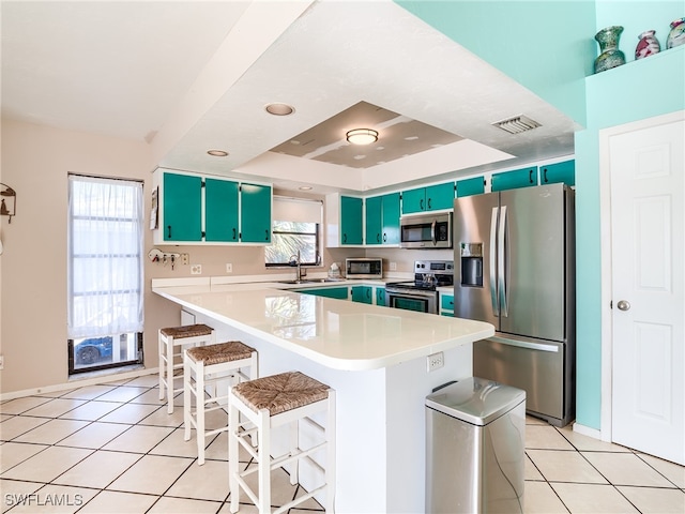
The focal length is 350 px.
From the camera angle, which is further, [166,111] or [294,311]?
[166,111]

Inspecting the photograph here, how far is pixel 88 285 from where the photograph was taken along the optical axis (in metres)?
3.56

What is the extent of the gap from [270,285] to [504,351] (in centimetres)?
272

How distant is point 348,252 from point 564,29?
3.84 metres

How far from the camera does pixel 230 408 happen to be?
5.60 ft

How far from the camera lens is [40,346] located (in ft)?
11.0

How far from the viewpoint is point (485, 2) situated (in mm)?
1686

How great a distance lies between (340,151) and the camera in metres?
4.02

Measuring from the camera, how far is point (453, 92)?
6.56 feet

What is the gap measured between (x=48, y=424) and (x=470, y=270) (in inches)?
144

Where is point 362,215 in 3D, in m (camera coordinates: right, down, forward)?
(0.30, -0.62, 5.29)

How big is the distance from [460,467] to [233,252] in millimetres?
3588

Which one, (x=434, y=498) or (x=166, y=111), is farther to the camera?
(x=166, y=111)

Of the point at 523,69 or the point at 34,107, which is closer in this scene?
the point at 523,69

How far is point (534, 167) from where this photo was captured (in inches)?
129

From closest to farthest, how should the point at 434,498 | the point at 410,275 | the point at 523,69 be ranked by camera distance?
the point at 434,498 → the point at 523,69 → the point at 410,275

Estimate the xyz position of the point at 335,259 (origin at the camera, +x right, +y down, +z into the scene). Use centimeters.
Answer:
(-11, 4, 543)

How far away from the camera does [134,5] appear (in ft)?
6.00

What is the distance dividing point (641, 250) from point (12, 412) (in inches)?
193

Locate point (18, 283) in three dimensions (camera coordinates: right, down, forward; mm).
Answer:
(-2979, 241, 3225)

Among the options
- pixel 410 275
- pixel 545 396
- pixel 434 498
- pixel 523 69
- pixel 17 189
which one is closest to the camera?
pixel 434 498

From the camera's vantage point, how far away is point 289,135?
2723 mm

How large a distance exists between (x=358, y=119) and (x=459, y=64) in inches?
57.2
